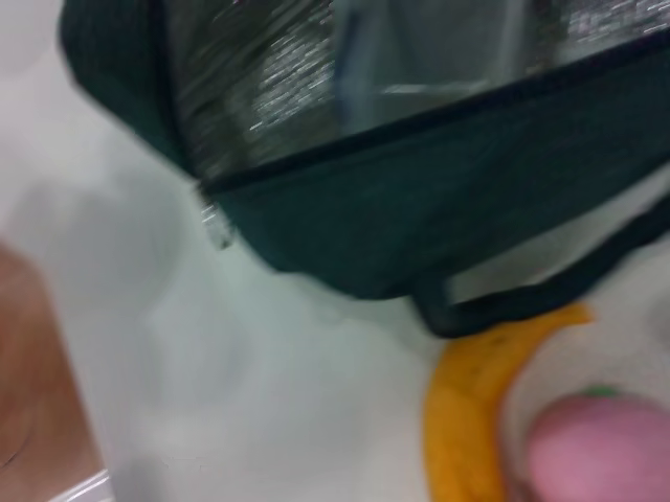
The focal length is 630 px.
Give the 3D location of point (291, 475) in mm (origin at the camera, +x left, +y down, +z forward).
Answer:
(27, 119, 339)

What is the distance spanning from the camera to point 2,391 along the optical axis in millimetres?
1327

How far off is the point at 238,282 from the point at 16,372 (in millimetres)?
1155

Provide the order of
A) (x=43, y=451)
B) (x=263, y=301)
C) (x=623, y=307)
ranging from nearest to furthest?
(x=623, y=307) < (x=263, y=301) < (x=43, y=451)

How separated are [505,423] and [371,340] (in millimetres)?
84

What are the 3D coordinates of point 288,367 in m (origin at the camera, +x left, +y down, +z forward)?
(0.030, 0.065, 0.359)

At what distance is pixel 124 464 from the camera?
14.42 inches

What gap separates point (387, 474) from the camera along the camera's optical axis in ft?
1.071

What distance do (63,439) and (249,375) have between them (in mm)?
1058

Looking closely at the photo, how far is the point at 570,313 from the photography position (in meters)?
0.317

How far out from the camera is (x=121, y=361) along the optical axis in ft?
1.277

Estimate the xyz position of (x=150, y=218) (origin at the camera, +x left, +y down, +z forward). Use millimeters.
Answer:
(127, -23, 420)

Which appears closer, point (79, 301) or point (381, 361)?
point (381, 361)

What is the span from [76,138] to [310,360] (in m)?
0.251

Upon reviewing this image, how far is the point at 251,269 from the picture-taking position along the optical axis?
387 mm

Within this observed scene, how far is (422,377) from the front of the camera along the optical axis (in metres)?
0.338

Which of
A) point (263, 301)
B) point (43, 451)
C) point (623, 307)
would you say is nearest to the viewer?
point (623, 307)

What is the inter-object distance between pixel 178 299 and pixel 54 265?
10.0 cm

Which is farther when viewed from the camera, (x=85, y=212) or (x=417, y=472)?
(x=85, y=212)

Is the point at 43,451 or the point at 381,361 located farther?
the point at 43,451

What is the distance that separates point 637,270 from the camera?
0.320 metres

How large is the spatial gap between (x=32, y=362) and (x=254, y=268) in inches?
44.78

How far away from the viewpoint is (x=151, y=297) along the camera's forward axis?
399 millimetres
